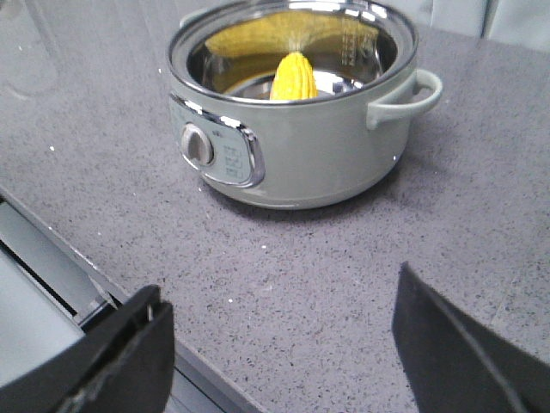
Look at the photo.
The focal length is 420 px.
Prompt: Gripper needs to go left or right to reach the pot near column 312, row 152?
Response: right

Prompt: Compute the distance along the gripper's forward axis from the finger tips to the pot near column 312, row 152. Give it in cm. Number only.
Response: 24.8

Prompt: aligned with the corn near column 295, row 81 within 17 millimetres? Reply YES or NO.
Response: NO

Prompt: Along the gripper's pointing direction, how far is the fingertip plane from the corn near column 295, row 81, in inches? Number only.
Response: 14.1

